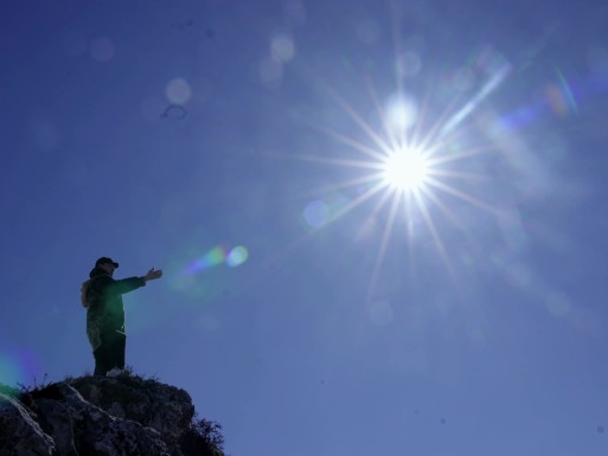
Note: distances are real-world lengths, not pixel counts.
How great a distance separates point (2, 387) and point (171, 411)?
4280mm

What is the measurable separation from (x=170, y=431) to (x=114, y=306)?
8.36ft

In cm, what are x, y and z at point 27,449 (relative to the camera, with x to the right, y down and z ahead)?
(-258, 207, 559)

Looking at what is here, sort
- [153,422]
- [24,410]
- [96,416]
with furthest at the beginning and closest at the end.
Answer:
[153,422]
[96,416]
[24,410]

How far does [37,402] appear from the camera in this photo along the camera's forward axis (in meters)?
6.71

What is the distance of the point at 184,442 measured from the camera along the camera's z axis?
10650 mm

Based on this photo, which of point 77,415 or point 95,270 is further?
point 95,270

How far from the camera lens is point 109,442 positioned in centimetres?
704

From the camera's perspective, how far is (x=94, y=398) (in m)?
9.51

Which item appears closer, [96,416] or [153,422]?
[96,416]

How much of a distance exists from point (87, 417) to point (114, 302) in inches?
164

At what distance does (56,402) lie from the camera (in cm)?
682

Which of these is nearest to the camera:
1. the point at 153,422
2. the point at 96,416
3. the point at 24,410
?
the point at 24,410

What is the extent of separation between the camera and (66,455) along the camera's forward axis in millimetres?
6323

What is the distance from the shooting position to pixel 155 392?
10.4 metres

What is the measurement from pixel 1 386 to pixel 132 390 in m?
3.87

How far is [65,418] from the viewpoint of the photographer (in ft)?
21.8

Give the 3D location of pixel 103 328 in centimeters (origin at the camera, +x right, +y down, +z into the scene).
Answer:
(-362, 182, 1084)

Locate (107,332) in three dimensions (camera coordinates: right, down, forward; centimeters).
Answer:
(-358, 190, 1091)

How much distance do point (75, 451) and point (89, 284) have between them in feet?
16.8

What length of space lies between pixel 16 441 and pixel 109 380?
4.54 metres

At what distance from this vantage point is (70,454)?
639 centimetres
